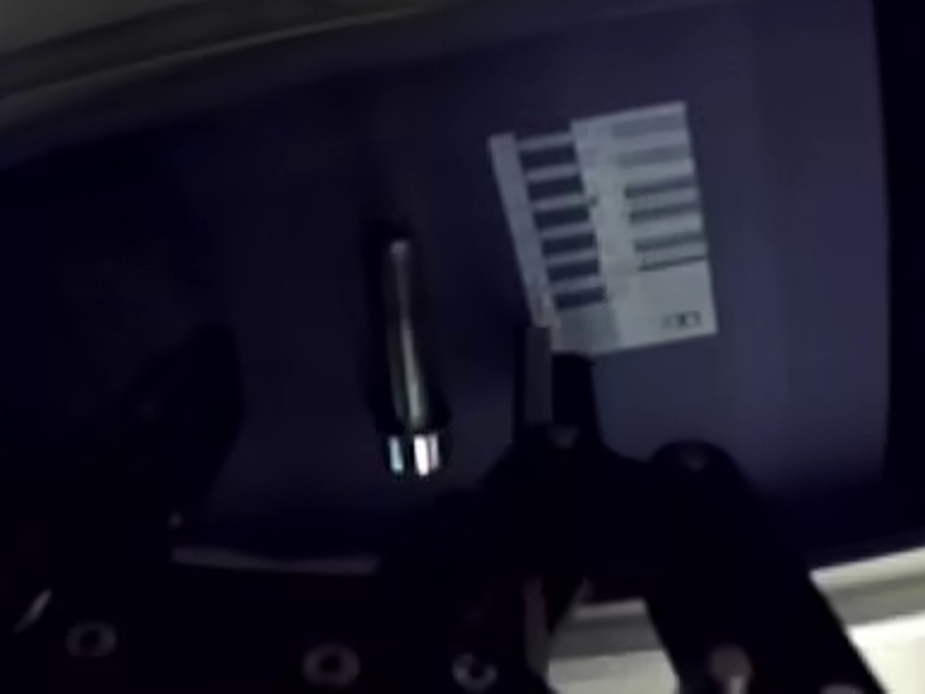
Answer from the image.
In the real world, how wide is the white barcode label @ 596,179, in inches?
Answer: That'd be about 1.4 inches.
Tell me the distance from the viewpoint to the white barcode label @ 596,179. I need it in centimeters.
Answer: The depth is 16.8 centimeters.
